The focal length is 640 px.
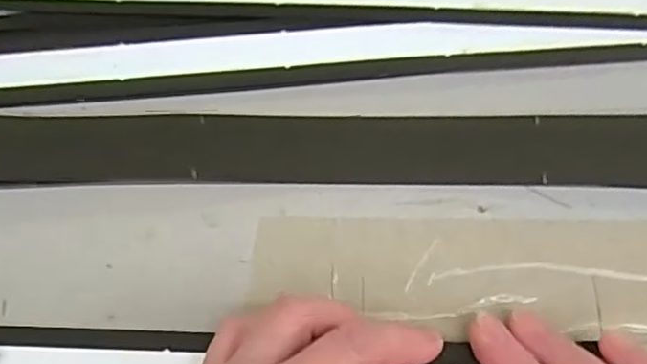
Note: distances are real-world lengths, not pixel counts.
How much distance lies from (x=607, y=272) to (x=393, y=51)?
0.464ft

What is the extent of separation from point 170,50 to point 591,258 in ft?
0.713

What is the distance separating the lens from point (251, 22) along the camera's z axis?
1.047 ft

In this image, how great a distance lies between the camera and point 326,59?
0.315 meters

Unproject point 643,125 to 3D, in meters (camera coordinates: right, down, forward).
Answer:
(0.153, -0.027, 0.313)

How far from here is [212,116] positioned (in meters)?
0.300

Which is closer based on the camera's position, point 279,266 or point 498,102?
point 279,266

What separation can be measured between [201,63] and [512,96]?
0.152 meters

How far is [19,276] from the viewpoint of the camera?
0.263 metres

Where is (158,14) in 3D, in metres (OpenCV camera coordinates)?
(-0.084, -0.084, 0.318)

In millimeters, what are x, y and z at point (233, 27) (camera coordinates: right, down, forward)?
(-46, -77, 318)

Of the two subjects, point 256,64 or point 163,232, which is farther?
point 256,64

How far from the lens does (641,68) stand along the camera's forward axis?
32.9cm

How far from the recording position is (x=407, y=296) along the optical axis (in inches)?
10.72

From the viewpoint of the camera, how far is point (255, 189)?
0.286 metres

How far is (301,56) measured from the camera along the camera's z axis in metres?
0.314

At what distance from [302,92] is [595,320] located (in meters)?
0.166

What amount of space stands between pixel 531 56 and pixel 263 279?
17.3cm

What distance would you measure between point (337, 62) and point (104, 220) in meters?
0.134

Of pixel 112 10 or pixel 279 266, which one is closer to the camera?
pixel 279 266

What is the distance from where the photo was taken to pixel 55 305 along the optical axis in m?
0.259
